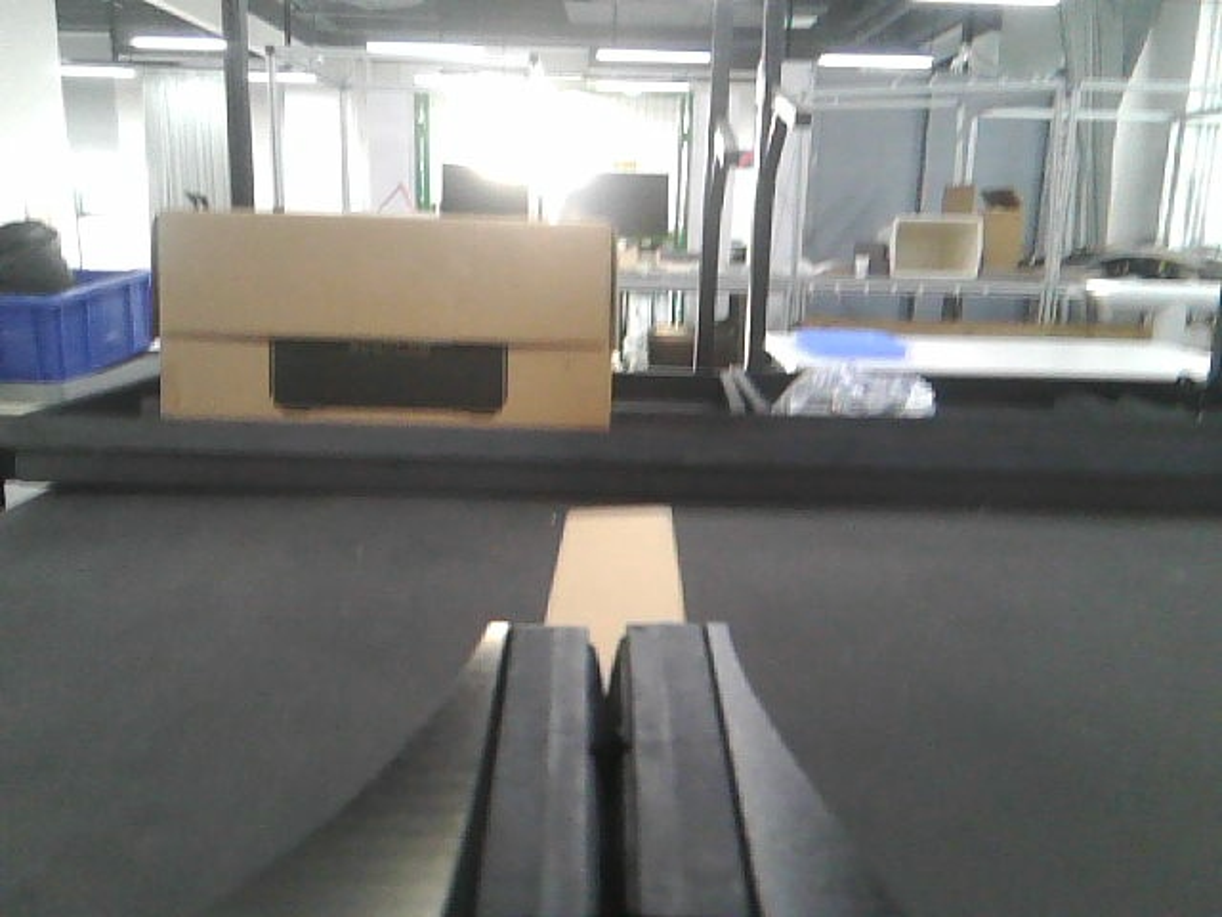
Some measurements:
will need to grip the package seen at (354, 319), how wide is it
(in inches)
8.3
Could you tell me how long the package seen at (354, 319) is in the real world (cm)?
46.7
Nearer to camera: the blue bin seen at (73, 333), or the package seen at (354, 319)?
package
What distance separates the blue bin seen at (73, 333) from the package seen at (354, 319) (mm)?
847
